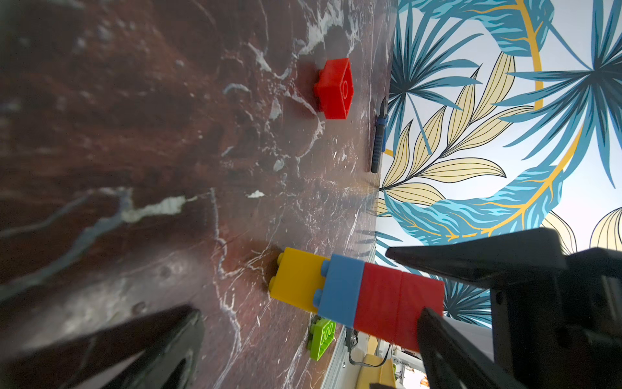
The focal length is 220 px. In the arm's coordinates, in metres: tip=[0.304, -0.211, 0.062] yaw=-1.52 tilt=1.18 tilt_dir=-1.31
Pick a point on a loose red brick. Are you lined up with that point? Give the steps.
Loose red brick: pixel (334, 89)
Where the gripper would land, going straight down: (227, 288)
Gap right in the image ≈ 0.103 m
Gap up in the image ≈ 0.102 m
Image right, in the arm's axes = (cos(yaw), sin(yaw)) = (cos(-1.52), sin(-1.52)) = (0.051, -0.999)
Image up, in the arm's axes = (-sin(yaw), cos(yaw)) = (0.999, 0.051)
Move = gap right × image right + gap up × image up = 0.103 × (0.051, -0.999) + 0.102 × (0.999, 0.051) = (0.107, -0.098) m
New position = tip + move = (0.304, -0.211) + (0.107, -0.098) = (0.411, -0.309) m
Length of the move = √(0.107² + (-0.098)²) = 0.145 m
Lined up (within 0.02 m)? 0.145 ≥ 0.02, so no
